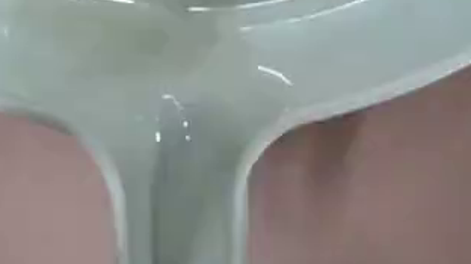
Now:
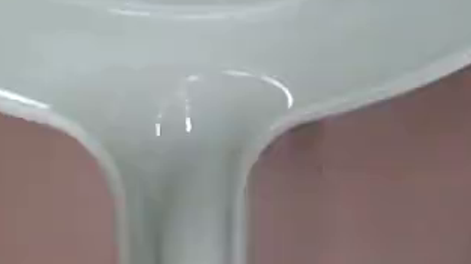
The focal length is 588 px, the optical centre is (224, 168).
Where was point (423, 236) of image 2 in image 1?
out of view
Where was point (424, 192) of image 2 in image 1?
out of view
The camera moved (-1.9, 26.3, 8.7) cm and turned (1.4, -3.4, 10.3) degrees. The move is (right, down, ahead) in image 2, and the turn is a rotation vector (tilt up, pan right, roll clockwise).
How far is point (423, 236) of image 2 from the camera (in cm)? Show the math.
In image 1: out of view, so can't triangulate
Estimated depth ≈ 27.4 cm
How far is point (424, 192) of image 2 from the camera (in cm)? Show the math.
In image 1: out of view, so can't triangulate
Estimated depth ≈ 26.4 cm
